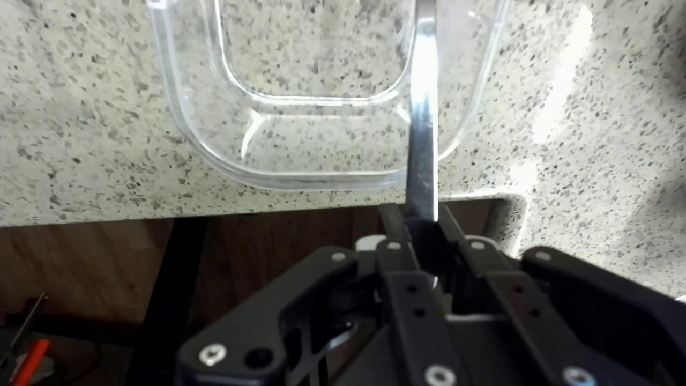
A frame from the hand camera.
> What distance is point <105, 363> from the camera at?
~161.8 cm
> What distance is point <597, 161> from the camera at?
~27.5 cm
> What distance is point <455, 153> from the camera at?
~25.6 cm
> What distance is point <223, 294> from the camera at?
~155.6 cm
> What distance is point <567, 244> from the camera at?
~32.6 cm
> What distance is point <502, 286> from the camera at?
~9.9 cm
